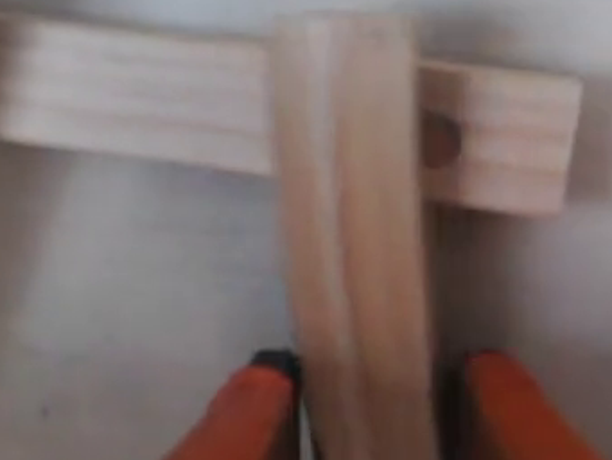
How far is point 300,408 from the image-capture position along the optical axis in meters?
0.116

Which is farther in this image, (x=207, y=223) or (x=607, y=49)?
(x=207, y=223)

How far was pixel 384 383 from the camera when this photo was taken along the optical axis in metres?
0.109

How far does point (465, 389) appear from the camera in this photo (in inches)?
4.34

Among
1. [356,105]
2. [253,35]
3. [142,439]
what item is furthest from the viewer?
[142,439]

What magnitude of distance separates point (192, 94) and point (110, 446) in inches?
2.53

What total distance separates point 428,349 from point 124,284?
5.3 cm

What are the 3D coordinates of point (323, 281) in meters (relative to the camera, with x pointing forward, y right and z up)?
(0.107, 0.002, -0.006)

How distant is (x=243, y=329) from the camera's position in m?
0.136

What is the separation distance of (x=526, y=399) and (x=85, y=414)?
0.253 ft

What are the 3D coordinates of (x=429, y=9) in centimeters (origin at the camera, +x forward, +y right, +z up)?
(11.5, 1.6, 2.9)

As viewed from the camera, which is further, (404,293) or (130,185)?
(130,185)

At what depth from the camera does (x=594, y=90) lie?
11.3 centimetres

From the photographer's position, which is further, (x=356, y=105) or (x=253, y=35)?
(x=253, y=35)

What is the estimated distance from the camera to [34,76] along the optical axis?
0.120 metres

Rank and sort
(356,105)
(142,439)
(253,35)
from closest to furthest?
(356,105) < (253,35) < (142,439)

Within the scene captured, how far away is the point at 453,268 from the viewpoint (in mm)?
124

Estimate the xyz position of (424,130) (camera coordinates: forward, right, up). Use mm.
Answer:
(105, 14, 12)

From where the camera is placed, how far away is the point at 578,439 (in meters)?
0.092

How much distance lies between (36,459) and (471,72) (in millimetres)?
98

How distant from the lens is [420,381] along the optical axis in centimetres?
10.8

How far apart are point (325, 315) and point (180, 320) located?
0.036 metres

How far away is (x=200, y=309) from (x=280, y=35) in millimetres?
51
